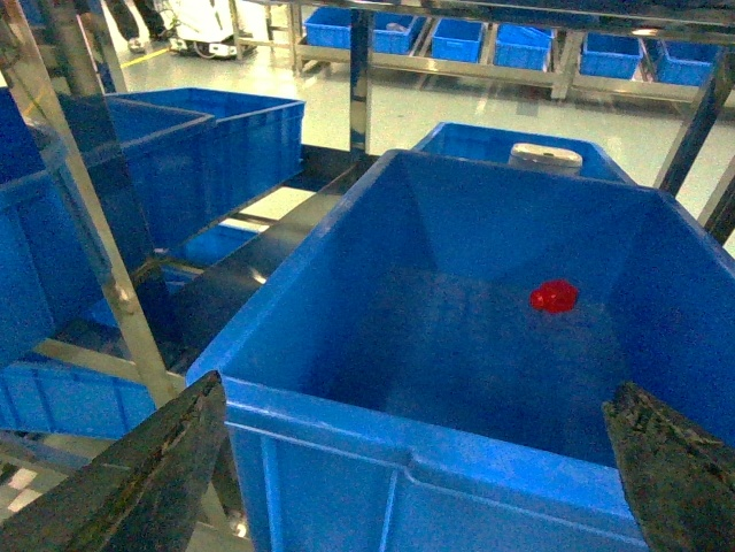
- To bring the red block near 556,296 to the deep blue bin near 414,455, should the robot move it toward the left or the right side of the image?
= left
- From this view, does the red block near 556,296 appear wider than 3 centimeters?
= yes
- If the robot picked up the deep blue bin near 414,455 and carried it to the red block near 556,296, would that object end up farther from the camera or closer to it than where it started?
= farther
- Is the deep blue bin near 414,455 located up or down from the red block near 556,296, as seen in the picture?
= down
